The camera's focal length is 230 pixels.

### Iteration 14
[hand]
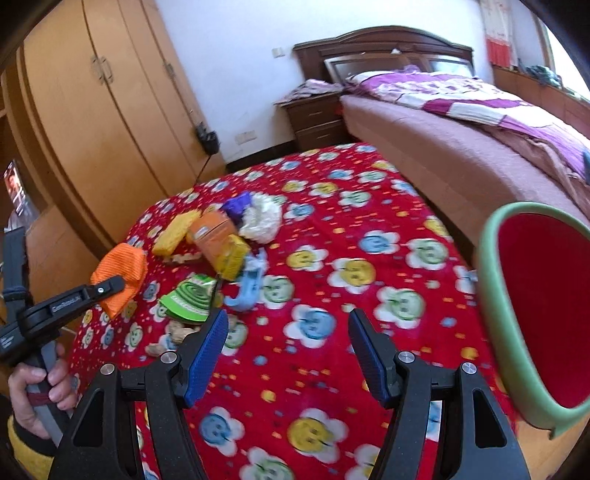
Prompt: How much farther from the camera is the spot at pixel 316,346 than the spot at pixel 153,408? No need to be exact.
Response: 12 centimetres

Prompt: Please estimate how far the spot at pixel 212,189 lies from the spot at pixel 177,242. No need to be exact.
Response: 19 centimetres


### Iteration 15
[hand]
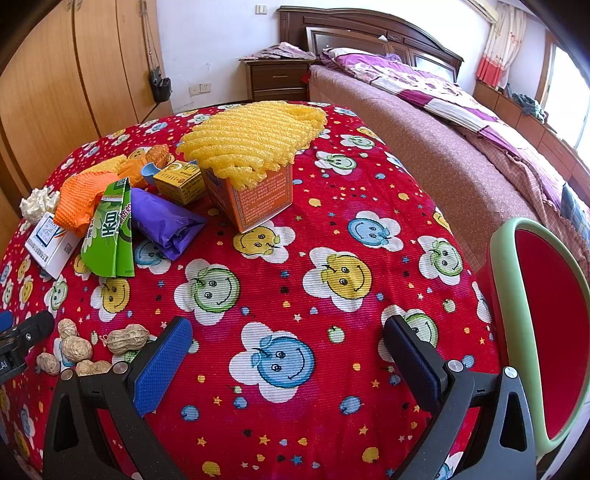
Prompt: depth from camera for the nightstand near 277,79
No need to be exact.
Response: 121 centimetres

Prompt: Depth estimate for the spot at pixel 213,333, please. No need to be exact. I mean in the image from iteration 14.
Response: 9 centimetres

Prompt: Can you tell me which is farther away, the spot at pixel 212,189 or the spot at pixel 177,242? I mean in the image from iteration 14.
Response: the spot at pixel 212,189

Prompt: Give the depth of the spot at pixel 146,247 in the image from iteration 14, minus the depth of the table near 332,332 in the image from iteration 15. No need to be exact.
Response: 27 centimetres

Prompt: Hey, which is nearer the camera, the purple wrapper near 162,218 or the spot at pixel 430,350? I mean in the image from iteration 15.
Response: the spot at pixel 430,350

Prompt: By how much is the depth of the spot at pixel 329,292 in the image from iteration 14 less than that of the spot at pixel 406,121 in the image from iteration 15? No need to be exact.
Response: 44 centimetres

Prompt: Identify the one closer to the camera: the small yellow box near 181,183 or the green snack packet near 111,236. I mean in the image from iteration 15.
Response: the green snack packet

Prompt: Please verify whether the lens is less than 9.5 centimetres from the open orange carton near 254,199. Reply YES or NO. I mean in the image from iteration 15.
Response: NO

